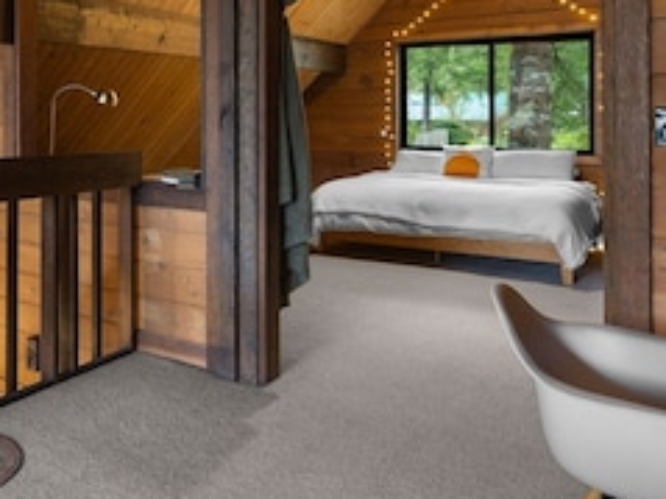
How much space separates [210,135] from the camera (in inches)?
119

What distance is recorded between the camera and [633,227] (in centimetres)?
313

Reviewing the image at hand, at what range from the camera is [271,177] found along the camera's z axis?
301 cm

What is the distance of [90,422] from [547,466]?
1.45 meters

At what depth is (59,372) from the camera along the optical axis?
118 inches

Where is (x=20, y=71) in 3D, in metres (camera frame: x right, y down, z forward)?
(-1.61, -0.91, 3.68)

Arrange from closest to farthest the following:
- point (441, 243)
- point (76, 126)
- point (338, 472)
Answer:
point (338, 472)
point (76, 126)
point (441, 243)

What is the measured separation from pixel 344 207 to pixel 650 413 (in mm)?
4621

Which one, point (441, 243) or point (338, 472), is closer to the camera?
point (338, 472)

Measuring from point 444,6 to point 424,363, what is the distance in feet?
16.5

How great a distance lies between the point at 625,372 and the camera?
7.40ft

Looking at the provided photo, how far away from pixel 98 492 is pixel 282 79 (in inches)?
65.9

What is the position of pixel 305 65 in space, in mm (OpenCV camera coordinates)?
(-269, -1729, 7232)

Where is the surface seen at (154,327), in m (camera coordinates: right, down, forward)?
(-0.79, 0.35, 3.40)

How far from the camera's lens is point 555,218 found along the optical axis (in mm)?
5736

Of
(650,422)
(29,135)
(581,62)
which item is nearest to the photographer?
(650,422)

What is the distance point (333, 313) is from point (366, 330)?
36cm

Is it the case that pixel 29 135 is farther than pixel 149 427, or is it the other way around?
pixel 29 135

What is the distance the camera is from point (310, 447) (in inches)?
106

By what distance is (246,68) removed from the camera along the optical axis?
115 inches

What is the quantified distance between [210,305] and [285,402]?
1.52 feet

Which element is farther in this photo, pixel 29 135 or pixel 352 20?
pixel 352 20

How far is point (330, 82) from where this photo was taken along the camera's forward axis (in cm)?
830
